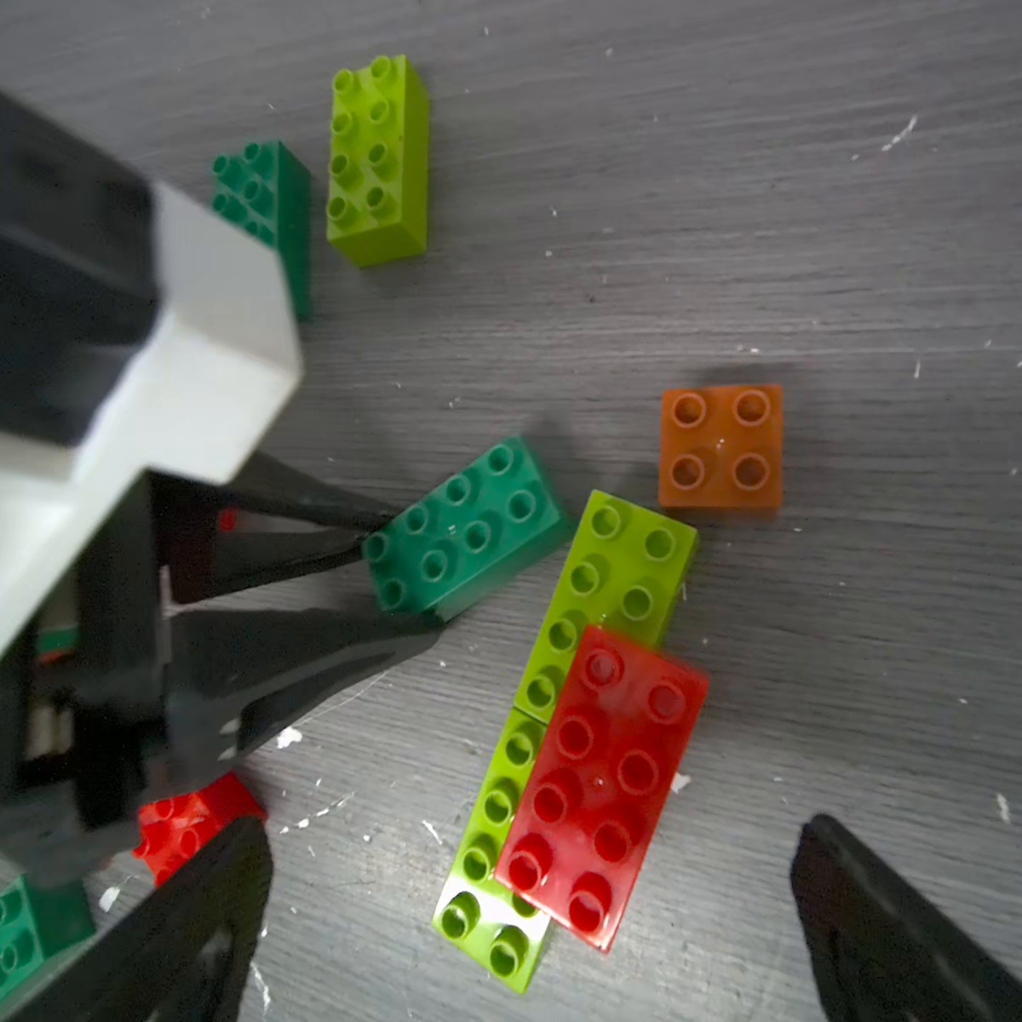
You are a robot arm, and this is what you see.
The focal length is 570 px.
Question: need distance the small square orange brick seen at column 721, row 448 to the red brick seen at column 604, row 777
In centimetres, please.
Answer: 8.5 centimeters

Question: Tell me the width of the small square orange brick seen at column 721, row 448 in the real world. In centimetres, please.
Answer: 3.2 centimeters

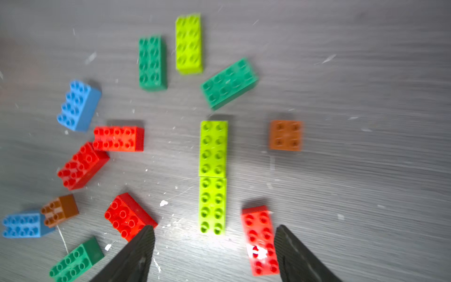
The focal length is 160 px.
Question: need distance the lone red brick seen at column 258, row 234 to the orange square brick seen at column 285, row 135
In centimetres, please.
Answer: 10.8 centimeters

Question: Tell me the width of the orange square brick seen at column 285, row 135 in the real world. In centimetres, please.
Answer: 3.4 centimeters

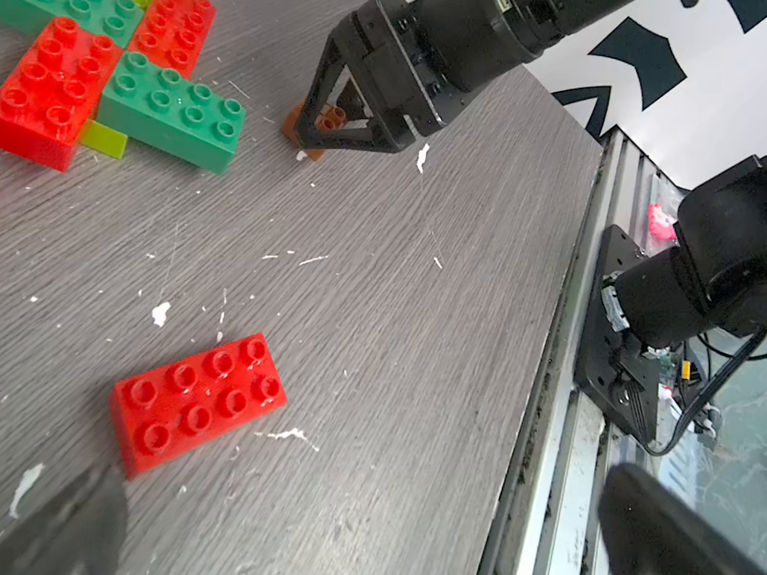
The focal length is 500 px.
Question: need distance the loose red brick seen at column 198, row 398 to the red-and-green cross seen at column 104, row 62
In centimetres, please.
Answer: 15.2 centimeters

